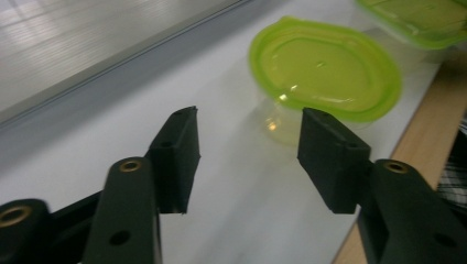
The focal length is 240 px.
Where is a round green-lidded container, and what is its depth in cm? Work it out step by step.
Location: (323, 68)
Endpoints: (250, 52), (400, 85)
Size in pixels = √((400 - 250)² + (85 - 52)²) = 154 px
Actual size ≈ 10.3 cm
Depth = focal length · actual size / size in pixels = 240 · 10.3 / 154 = 16.1 cm
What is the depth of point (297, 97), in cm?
15.2
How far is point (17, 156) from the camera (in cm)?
17.9
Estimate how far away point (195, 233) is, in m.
0.154
